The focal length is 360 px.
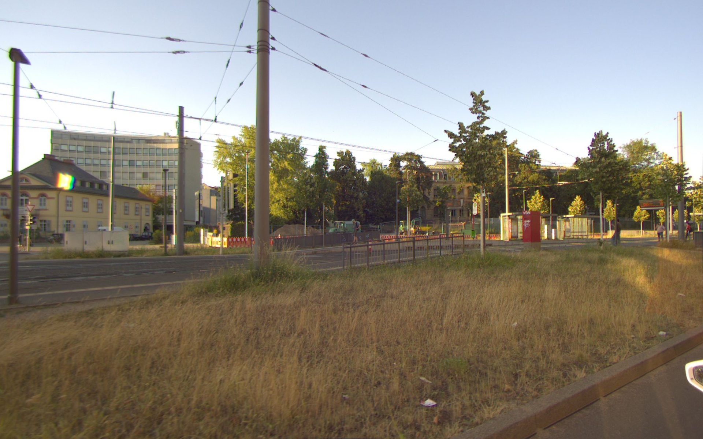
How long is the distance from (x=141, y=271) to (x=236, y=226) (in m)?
31.2

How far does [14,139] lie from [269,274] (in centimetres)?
547

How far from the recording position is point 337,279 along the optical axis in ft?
30.5

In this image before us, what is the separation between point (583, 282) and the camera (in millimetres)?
9122

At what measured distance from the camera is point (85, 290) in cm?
786

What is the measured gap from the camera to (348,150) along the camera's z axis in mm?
78405

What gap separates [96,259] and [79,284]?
8505 millimetres

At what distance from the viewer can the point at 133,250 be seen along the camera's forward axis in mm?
20333

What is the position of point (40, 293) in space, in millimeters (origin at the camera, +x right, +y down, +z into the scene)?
(-6464, 1418, 7430)

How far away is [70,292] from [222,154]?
64.5 meters

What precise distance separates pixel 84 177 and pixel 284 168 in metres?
38.4

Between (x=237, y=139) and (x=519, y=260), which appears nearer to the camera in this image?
(x=519, y=260)

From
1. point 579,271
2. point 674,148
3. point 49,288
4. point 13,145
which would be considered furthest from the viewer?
point 674,148

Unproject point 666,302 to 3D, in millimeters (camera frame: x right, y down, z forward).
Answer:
(5724, 1422, 6617)

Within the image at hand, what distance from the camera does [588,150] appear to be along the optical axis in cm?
1884

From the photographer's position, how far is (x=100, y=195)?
72005 millimetres

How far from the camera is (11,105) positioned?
6.73 meters

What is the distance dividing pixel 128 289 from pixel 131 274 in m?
2.33

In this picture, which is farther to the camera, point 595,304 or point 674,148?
point 674,148

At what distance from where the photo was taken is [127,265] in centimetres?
1304

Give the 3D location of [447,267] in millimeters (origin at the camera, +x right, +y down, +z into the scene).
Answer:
(2821, 1327, 10945)

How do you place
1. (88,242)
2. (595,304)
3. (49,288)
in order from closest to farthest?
1. (595,304)
2. (49,288)
3. (88,242)

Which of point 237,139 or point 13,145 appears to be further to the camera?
point 237,139
